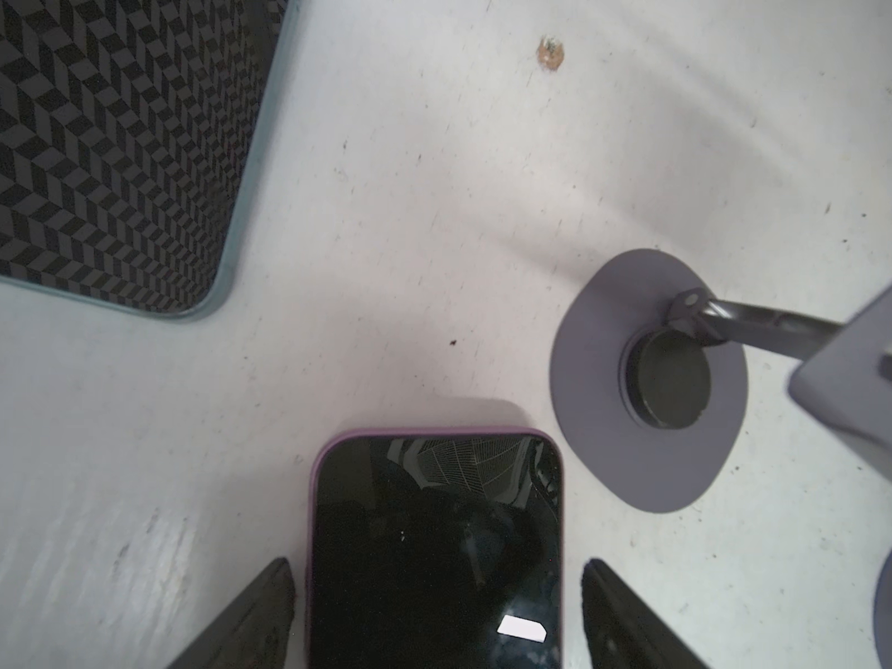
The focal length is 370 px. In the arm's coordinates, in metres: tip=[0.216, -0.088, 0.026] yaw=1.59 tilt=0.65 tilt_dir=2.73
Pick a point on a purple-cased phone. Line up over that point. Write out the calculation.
Purple-cased phone: at (436, 551)
Going straight down, the gripper lands at: (410, 557)
Gap right in the picture ≈ 0.007 m
Gap up in the picture ≈ 0.001 m
Picture right, in the arm's axes = (cos(yaw), sin(yaw)) = (cos(1.59), sin(1.59)) = (-0.019, 1.000)
Picture up, in the arm's axes = (-sin(yaw), cos(yaw)) = (-1.000, -0.019)
Move = gap right × picture right + gap up × picture up = 0.007 × (-0.019, 1.000) + 0.001 × (-1.000, -0.019) = (-0.001, 0.007) m
Goal = tip + move = (0.216, -0.088) + (-0.001, 0.007) = (0.215, -0.081) m
Length of the move = √((-0.001)² + 0.007²) = 0.007 m
Already lined up (within 0.02 m)? 0.007 < 0.02, so yes
